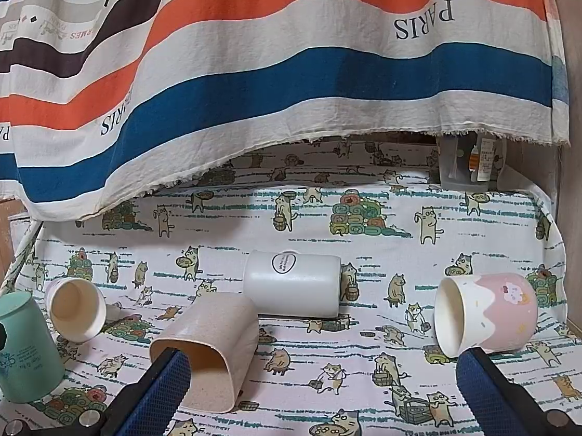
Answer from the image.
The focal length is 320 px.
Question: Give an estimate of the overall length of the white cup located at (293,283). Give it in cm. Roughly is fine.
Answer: 11cm

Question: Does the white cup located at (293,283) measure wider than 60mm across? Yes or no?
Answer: yes

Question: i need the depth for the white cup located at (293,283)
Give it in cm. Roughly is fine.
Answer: 36cm

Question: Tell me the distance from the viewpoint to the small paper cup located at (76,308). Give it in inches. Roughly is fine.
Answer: 12in

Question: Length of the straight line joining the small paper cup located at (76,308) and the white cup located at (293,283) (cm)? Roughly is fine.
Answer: 29cm

